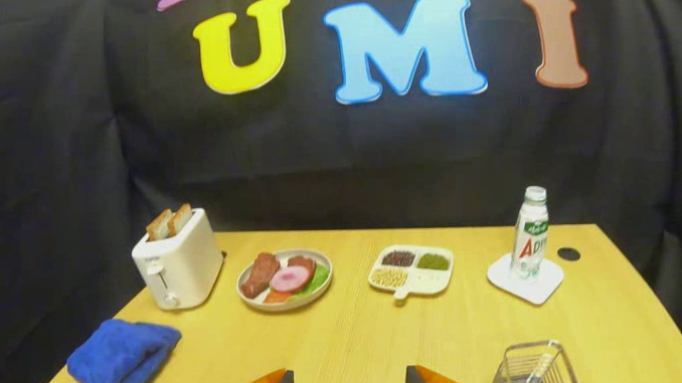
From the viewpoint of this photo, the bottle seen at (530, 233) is 48 centimeters away.
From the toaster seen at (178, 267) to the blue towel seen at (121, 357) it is 22 centimeters.
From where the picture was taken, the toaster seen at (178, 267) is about 52 centimeters away.
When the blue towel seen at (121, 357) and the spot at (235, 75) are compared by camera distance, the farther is the spot at (235, 75).
